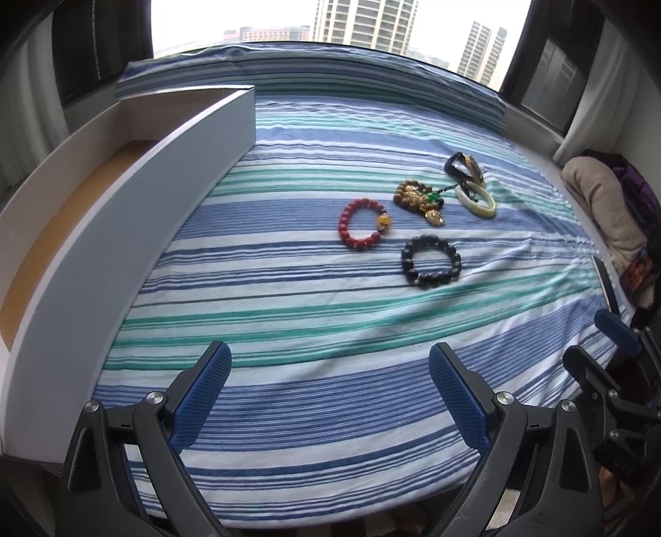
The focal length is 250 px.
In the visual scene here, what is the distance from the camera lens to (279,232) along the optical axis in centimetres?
26.1

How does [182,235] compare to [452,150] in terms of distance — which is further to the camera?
[452,150]

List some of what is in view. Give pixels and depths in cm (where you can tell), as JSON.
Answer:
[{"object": "red bracelet", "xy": [363, 228]}, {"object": "striped bed", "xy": [288, 313], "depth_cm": 21.3}, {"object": "white box", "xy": [124, 206], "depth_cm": 15.3}]

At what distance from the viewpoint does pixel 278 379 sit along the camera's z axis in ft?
0.592

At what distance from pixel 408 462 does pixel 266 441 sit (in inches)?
4.36

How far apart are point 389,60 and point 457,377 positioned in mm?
743

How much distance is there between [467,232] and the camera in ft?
0.992

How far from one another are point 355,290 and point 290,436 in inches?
5.47

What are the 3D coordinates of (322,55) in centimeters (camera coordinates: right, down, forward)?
(-1.5, -53.6, 45.7)

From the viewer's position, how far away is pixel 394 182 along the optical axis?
1.111 feet

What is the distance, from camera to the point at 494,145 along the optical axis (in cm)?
54.9

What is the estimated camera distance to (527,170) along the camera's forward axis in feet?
1.676

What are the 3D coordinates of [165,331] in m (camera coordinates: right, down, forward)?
(-0.141, 0.050, 0.185)

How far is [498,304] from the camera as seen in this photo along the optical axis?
246 mm

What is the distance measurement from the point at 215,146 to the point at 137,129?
0.914 feet

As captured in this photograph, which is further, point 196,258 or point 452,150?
point 452,150

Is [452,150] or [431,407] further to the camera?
[452,150]

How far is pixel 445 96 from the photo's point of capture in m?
0.554
